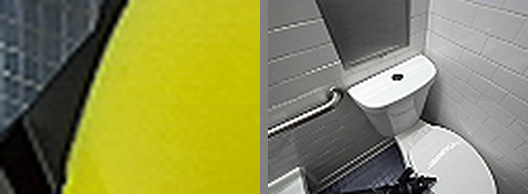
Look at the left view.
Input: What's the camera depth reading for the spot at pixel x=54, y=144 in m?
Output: I'd estimate 0.406 m.
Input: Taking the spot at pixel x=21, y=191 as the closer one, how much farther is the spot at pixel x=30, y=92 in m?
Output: Just about 0.366 m.
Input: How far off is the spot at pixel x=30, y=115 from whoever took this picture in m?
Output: 0.431 m.
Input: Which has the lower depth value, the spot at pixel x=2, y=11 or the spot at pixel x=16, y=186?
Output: Going with the spot at pixel x=16, y=186.
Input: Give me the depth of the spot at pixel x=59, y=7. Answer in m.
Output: Somewhere near 0.676 m.
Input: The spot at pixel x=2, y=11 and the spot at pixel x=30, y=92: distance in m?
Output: 0.149 m or so.
